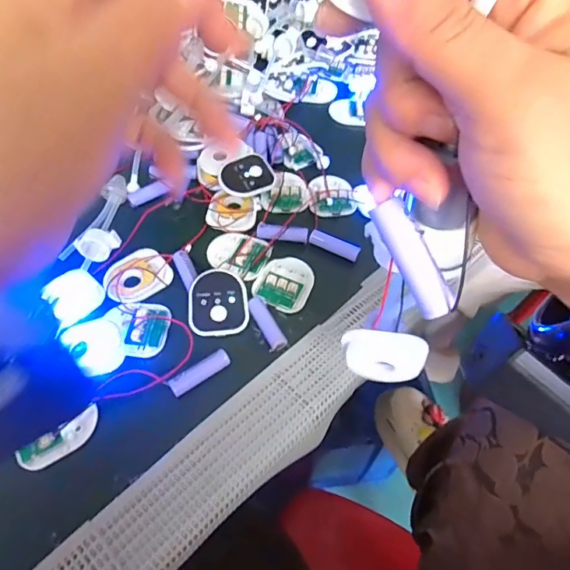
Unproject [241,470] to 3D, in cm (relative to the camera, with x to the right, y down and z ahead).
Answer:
(-3.0, 13.1, 31.6)

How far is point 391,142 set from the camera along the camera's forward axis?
0.507 ft

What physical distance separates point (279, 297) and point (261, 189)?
13.2cm

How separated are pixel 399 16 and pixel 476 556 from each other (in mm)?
279

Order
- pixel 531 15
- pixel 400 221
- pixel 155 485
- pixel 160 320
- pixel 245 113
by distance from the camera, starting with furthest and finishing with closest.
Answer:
pixel 245 113
pixel 160 320
pixel 155 485
pixel 400 221
pixel 531 15

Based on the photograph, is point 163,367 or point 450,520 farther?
point 163,367

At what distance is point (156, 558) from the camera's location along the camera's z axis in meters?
0.285

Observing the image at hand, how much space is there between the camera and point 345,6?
13.1cm

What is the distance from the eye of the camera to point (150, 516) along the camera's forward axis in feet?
0.975

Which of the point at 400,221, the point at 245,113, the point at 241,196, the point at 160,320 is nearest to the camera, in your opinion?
the point at 400,221

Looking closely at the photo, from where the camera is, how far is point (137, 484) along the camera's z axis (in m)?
0.309

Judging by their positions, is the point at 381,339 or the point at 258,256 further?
the point at 258,256

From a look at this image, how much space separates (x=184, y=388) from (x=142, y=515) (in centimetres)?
8.9

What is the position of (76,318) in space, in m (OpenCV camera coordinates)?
(-0.180, 0.029, 0.386)

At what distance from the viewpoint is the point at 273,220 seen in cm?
45.9

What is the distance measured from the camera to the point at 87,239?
0.415 metres

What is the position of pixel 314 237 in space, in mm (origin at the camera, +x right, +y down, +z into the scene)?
(29, -46, 438)

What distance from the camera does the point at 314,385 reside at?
355 millimetres

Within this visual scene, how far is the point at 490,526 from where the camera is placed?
0.250m

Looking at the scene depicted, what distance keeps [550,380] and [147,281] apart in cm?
32.7

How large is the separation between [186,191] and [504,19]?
38.6 centimetres

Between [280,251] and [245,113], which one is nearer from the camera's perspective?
[280,251]

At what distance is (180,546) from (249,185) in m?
0.326
